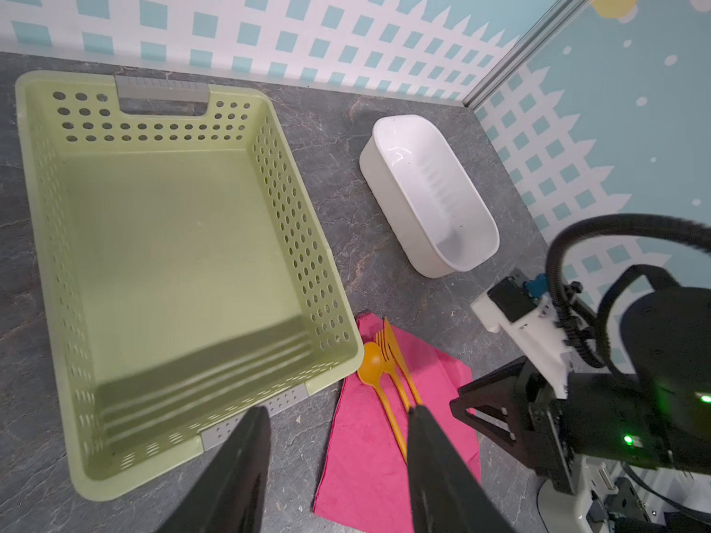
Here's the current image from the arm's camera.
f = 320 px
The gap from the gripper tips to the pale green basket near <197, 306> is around 26 cm.
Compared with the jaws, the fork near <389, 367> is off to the right.
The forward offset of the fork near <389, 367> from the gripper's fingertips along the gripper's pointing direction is 22 cm.
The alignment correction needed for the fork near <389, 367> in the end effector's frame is 7 cm to the right and 21 cm down.
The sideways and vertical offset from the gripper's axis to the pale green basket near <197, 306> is 14 cm to the left and 10 cm down.
